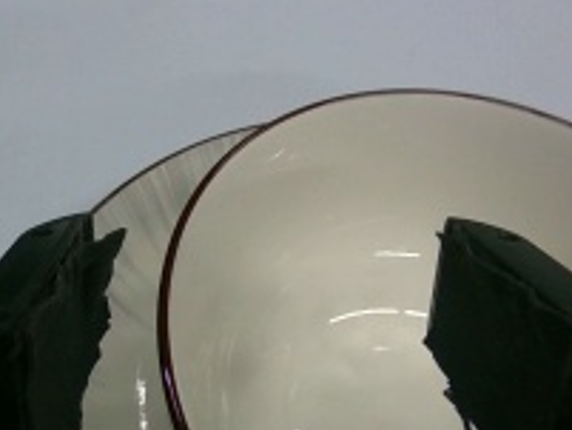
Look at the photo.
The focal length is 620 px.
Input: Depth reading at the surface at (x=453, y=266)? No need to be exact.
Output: around 10 cm
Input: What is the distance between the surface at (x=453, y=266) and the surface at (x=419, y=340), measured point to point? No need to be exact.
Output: around 8 cm
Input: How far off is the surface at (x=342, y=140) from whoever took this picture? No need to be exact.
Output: around 14 cm
